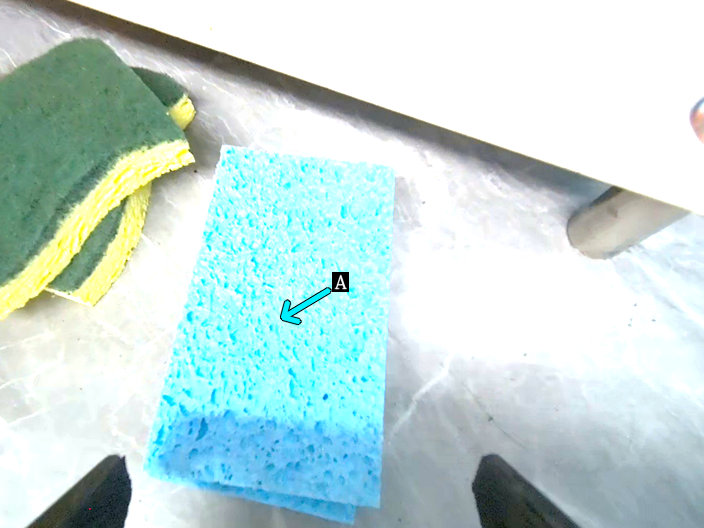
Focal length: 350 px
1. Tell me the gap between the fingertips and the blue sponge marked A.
about 5.0 centimetres
